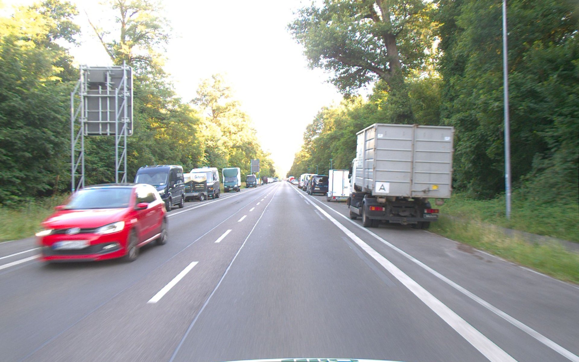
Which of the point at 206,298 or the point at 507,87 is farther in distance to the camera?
the point at 507,87

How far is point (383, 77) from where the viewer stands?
37.2m

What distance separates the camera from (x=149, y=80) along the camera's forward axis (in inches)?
2068

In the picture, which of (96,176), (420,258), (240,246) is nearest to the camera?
(420,258)

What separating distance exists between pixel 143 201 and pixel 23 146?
15.4 m

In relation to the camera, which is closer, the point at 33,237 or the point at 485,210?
the point at 33,237

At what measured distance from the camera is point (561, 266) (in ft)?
28.9

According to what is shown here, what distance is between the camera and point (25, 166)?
81.4ft

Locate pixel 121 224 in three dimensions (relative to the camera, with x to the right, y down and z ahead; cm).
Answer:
(-339, 88, 960)

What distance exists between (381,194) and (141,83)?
43.6 metres

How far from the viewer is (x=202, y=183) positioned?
128 ft

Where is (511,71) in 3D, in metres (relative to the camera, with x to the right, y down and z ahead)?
(10.64, -4.98, 23.86)

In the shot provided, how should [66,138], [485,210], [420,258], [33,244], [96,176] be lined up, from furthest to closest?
[96,176]
[66,138]
[485,210]
[33,244]
[420,258]

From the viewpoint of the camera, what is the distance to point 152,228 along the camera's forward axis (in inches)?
417

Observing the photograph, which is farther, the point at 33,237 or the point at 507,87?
the point at 507,87

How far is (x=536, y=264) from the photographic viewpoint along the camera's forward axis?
9.45 metres

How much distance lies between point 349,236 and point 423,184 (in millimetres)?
2873

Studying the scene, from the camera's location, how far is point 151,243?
10.4 meters

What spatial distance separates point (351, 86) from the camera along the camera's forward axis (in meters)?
39.4

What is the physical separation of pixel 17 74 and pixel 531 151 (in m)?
24.8

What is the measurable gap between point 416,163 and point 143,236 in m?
8.23

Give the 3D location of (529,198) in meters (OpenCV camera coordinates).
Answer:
(9.05, 0.73, 18.70)

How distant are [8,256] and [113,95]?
1154 cm
